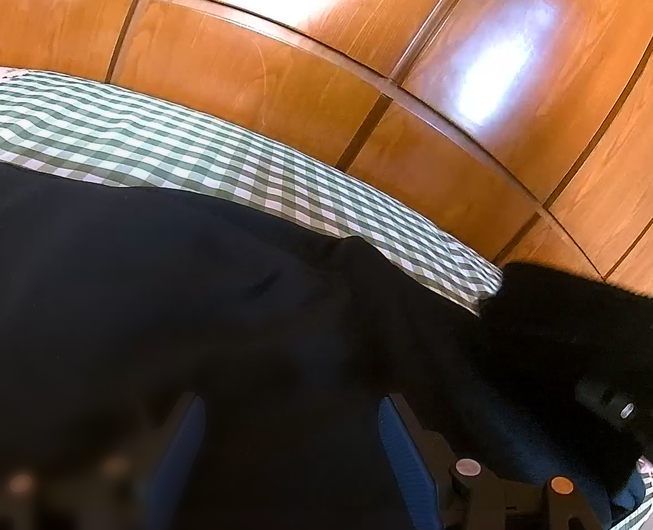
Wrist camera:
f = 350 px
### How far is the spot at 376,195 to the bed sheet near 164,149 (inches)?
10.8 inches

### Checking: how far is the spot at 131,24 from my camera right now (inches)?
13.1 inches

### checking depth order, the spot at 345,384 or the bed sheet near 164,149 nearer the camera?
the spot at 345,384

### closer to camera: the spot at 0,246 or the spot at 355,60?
the spot at 0,246

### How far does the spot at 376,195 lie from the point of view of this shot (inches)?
17.9 inches

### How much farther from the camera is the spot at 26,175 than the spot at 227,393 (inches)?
1.5 inches

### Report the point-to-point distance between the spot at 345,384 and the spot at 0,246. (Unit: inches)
7.6 inches

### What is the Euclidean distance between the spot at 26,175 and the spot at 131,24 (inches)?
12.9 inches

